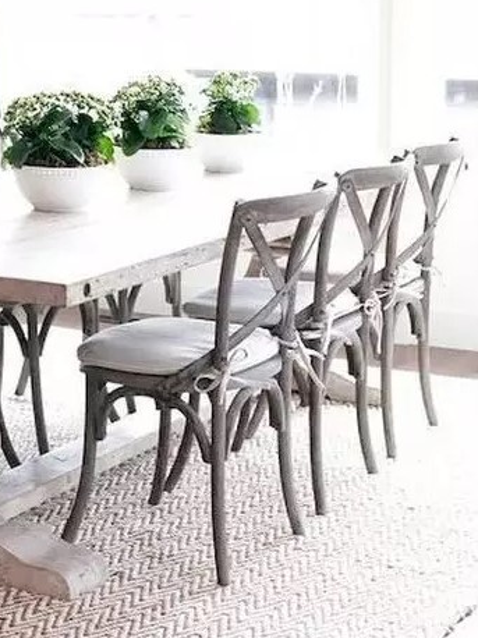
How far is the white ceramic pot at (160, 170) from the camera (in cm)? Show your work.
Edges: (120, 170), (202, 169)
Physical size ≈ 22.3 cm
Size in pixels = sqrt((202 - 120)^2 + (170 - 169)^2) = 82 px
Focal length ≈ 1650 px
Depth = focal length * physical size / size in pixels = 1650 * 22.3 / 82 = 448.7 cm
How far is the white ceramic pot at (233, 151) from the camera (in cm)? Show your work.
Edges: (197, 146), (261, 146)
Physical size ≈ 18.9 cm
Size in pixels = 261 - 197 = 64 px
Depth = focal length * physical size / size in pixels = 1650 * 18.9 / 64 = 487.3 cm
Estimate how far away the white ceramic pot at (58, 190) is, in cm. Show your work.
Edges: (19, 190), (115, 190)
Physical size ≈ 24.0 cm
Size in pixels = 115 - 19 = 96 px
Depth = focal length * physical size / size in pixels = 1650 * 24.0 / 96 = 412.5 cm
